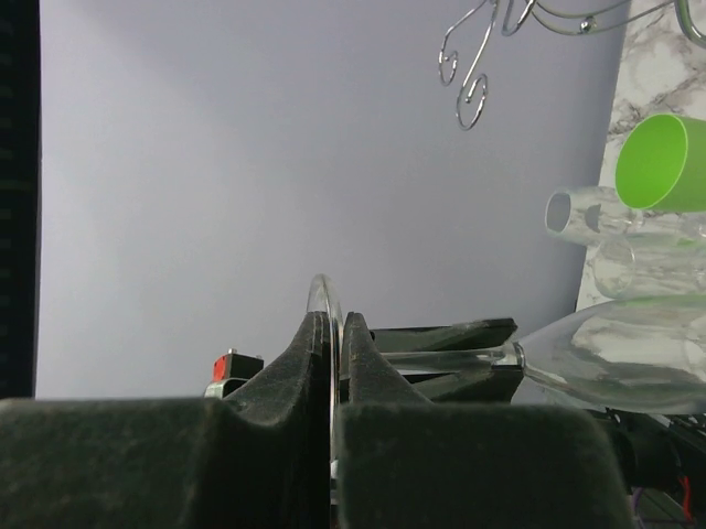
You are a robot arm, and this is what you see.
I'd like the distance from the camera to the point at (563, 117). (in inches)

29.0 inches, roughly.

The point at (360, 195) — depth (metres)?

Close to 0.737 metres.

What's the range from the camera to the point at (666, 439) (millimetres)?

510 millimetres or so.

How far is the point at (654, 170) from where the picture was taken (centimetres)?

I'd estimate 39.9 centimetres.

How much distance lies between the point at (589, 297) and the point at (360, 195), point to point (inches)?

approx 16.3 inches

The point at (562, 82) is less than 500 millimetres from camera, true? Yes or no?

No.

